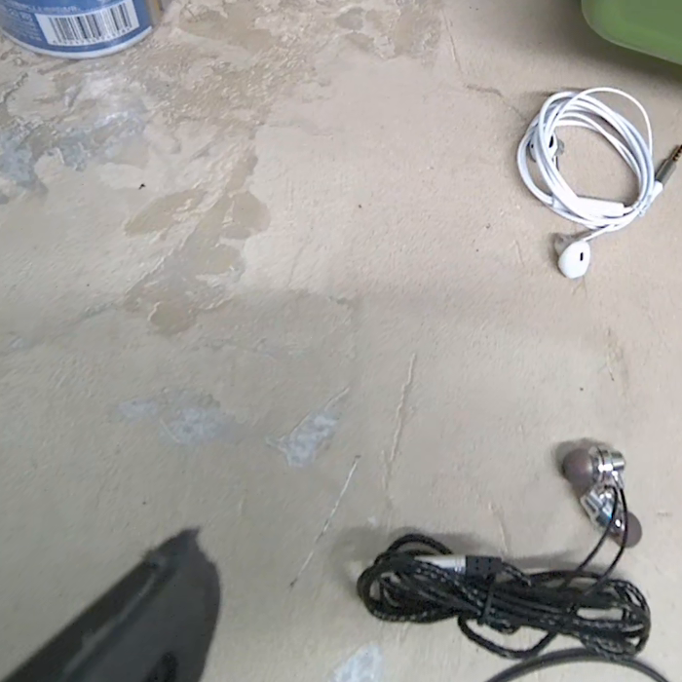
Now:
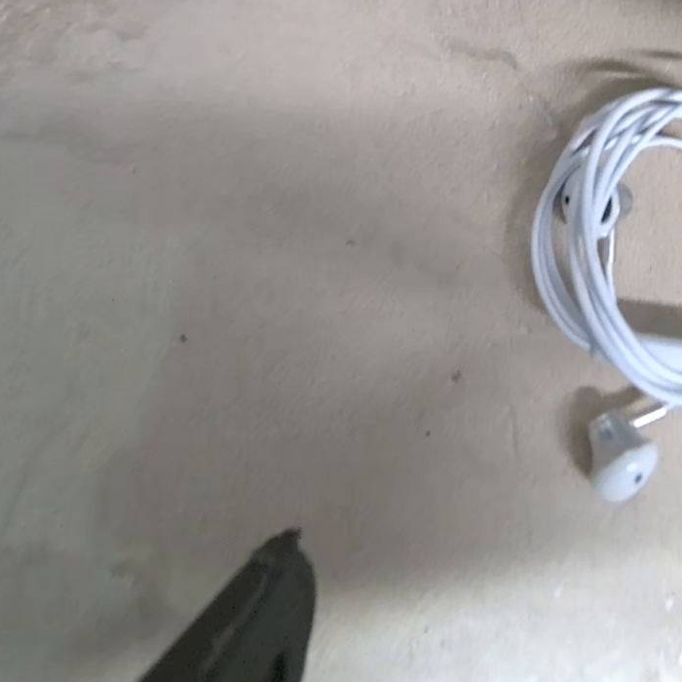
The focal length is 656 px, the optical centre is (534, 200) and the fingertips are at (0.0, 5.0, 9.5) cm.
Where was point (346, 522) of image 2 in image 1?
[442, 287]
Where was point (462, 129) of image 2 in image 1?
[478, 121]
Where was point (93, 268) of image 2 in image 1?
[317, 177]
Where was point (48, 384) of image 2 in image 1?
[302, 223]
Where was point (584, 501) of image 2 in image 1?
[558, 283]
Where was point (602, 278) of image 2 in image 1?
[555, 169]
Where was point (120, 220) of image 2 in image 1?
[327, 158]
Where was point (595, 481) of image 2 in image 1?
[562, 270]
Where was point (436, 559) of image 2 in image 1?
[488, 306]
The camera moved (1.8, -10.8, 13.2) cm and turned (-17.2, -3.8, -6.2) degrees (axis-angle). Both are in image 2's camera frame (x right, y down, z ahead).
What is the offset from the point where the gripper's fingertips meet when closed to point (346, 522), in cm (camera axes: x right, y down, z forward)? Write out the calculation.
In image 1: (442, 287)
Lens distortion: small
Without the rotation = (442, 287) rotated by (17.2, 3.8, 6.2) degrees = (488, 81)
Shift in y = 81 - 522 = -441 px
Pixels from centre = 81 - 200 = -119 px
Depth = (focal length * move down - pixels from centre * move ahead) / shift = (656 * (-10.8) - (-119) * 13.2) / (-441) = (-7084.8 - (-1570.8)) / (-441) = -5514 / (-441) = 12.5 cm
Right of the camera ~ -3.6 cm
Down from the camera ~ 5.8 cm
From the fingertips = (right, down, depth) - fingertips = (-3.6, 5.8, 12.5) - (0.0, 5.0, 9.5) = (-3.6, 0.8, 3.0) cm
Between the fingers? no
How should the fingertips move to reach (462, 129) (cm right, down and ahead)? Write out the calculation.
In image 1: (478, 121)
Lens distortion: small
Without the rotation = (478, 121) rotated by (17.2, 3.8, 6.2) degrees = (540, -96)
Shift in y = -96 - 129 = -225 px
Pixels from centre = -96 - 200 = -296 px
Depth = (focal length * move down - pixels from centre * move ahead) / shift = (656 * (-10.8) - (-296) * 13.2) / (-225) = (-7084.8 - (-3907.2)) / (-225) = -3177.6 / (-225) = 14.1 cm
Right of the camera = (x - centre x) * depth / focal length = (462 - 534) * 14.1 / 656 = -1.5 cm
Down from the camera = (y - centre y) * depth / focal length = (129 - 200) * 14.1 / 656 = -1.5 cm
From the fingertips = (right, down, depth) - fingertips = (-1.5, -1.5, 14.1) - (0.0, 5.0, 9.5) = (-1.5, -6.5, 4.6) cm
Between the fingers? no
